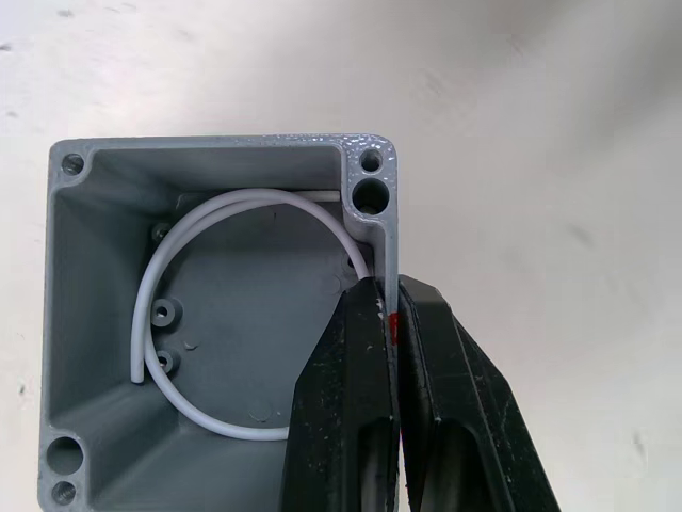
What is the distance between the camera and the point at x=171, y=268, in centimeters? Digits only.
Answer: 11.2
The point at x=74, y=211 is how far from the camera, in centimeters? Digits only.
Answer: 8.7
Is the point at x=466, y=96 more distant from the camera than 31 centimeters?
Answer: no
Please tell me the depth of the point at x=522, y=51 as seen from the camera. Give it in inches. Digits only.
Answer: 5.1
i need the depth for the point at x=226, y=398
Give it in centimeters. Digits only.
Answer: 11.3
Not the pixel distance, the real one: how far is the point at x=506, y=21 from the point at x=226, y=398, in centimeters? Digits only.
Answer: 14.1
